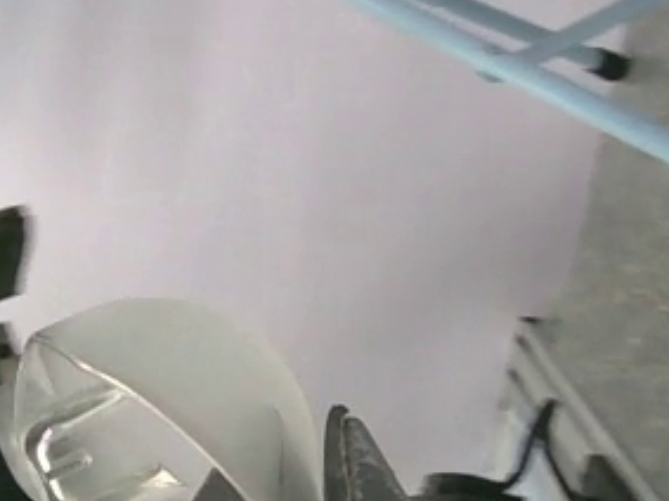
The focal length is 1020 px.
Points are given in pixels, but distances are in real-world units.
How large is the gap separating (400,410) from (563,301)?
0.160 metres

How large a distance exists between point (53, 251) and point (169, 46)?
0.180 metres

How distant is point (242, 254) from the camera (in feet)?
2.611

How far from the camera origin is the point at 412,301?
0.817 metres

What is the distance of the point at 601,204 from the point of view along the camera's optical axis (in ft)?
2.253

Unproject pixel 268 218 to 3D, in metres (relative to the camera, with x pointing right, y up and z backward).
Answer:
(-0.051, 0.024, -0.790)

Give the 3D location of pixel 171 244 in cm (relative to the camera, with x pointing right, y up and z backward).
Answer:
(-12.6, 0.4, -78.9)

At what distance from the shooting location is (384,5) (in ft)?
1.500

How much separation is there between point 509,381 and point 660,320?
275 millimetres

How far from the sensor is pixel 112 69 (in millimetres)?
752

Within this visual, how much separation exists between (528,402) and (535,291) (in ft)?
0.315

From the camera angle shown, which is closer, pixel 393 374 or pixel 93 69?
pixel 93 69

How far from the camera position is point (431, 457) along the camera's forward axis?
85.4cm

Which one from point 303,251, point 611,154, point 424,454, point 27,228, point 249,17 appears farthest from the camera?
point 424,454

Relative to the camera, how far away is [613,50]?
0.699 m

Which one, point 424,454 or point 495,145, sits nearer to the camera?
point 495,145

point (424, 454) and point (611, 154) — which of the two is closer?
point (611, 154)

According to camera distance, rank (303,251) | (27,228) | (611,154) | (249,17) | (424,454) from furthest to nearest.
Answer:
(424,454), (303,251), (249,17), (611,154), (27,228)

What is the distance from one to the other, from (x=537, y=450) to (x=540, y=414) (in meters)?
0.031

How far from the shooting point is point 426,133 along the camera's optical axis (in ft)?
2.565

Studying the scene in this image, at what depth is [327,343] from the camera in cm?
82.0

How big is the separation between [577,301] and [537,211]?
117 mm

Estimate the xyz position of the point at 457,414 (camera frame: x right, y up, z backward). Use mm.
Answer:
(102, -137, -845)
